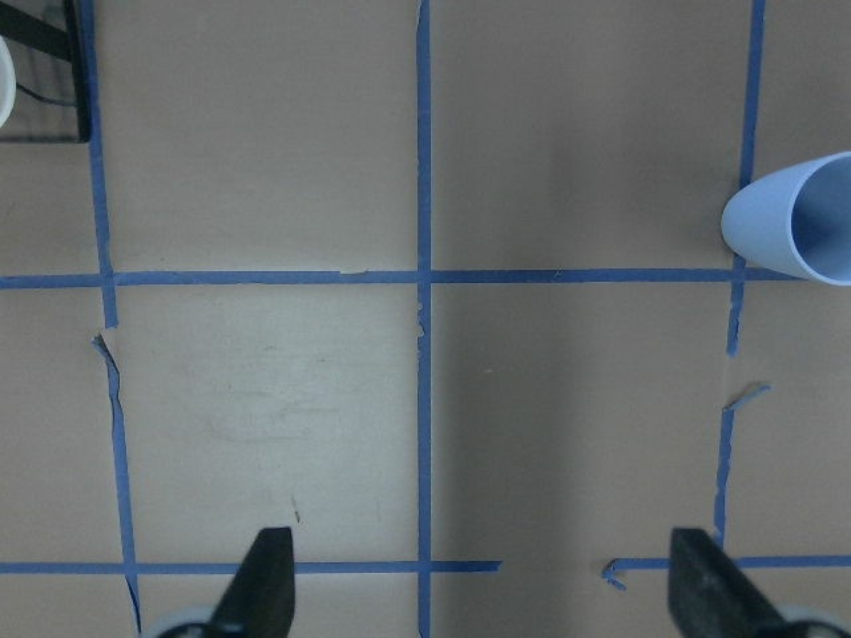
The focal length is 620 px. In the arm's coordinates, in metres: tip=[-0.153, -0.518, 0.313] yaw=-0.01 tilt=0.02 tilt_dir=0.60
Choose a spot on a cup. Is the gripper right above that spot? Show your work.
Cup: at (787, 222)
Going straight down, the gripper lands at: (441, 354)
Gap right in the image: about 0.201 m
Gap up in the image: about 0.090 m
Image right, in the arm's axes = (cos(yaw), sin(yaw)) = (cos(-0.01), sin(-0.01)) = (1.000, -0.010)
Image up, in the arm's axes = (-sin(yaw), cos(yaw)) = (0.010, 1.000)
Move = gap right * image right + gap up * image up = 0.201 * (1.000, -0.010) + 0.090 * (0.010, 1.000) = (0.202, 0.088) m
New position = tip + move = (-0.153, -0.518) + (0.202, 0.088) = (0.049, -0.430) m
Length of the move = sqrt(0.202^2 + 0.088^2) = 0.220 m
Lined up (within 0.02 m)? 0.220 >= 0.02, so no
